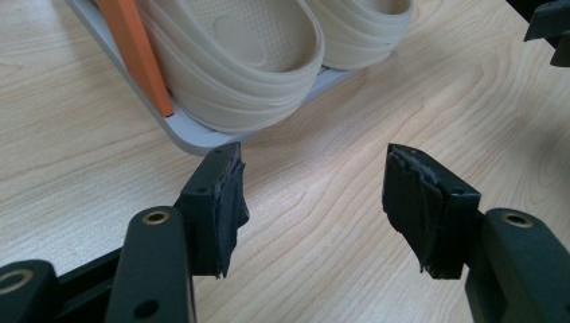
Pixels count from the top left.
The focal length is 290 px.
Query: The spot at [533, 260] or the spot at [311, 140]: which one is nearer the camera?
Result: the spot at [533, 260]
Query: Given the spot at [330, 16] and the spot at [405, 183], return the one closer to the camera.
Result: the spot at [405, 183]
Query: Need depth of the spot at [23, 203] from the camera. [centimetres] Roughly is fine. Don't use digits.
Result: fourteen centimetres
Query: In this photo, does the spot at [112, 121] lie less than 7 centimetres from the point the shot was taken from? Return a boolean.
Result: false
